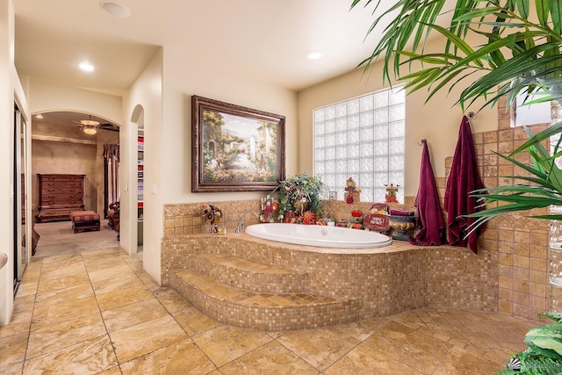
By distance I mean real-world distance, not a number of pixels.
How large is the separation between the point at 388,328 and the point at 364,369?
0.57 m

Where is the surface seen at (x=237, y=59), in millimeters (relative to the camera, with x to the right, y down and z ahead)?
(-533, -1571, 3209)

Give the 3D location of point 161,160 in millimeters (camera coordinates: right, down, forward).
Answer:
(-1342, -305, 2932)

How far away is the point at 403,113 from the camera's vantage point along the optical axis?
3.10 m

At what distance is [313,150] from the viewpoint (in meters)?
4.12

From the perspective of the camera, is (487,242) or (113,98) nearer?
(487,242)

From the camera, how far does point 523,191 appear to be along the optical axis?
0.69 m

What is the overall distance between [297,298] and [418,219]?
158 cm

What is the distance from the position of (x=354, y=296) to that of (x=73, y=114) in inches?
306

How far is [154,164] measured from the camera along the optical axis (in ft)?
10.2

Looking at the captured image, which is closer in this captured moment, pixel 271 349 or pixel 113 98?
pixel 271 349

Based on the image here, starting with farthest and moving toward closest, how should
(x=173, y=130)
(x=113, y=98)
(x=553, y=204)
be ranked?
(x=113, y=98)
(x=173, y=130)
(x=553, y=204)

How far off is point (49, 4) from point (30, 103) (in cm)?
235

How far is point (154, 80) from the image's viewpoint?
10.2ft

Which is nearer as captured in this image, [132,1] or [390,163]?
[132,1]

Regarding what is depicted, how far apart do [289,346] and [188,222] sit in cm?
182

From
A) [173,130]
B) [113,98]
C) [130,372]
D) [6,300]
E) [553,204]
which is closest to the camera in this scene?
[553,204]

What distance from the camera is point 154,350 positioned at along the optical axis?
1.84 metres

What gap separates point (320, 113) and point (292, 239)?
222 centimetres

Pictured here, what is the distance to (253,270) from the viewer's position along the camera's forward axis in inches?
97.5

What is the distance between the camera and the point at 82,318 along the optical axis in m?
2.27

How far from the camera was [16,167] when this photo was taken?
9.03 feet

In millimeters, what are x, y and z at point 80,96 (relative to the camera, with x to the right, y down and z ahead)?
(-3202, -1457, 4180)
